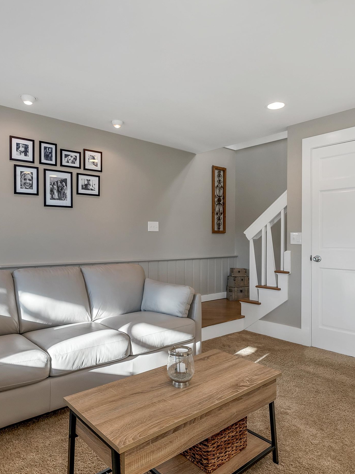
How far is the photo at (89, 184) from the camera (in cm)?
345.1
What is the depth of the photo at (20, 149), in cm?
301.9
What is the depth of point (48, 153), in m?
3.118
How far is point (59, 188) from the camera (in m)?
3.231
